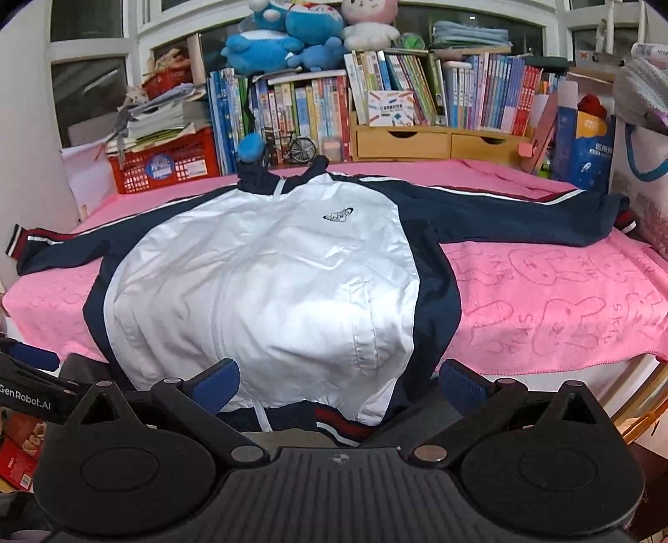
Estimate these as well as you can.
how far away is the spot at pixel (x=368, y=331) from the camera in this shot 25.3 cm.
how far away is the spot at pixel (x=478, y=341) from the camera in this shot 26.1 cm.
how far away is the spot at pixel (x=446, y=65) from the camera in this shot 59.5 cm.
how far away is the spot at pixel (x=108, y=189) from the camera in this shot 70.0 cm.
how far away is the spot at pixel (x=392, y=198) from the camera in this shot 39.2 cm.
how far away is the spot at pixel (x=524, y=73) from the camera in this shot 55.6 cm.
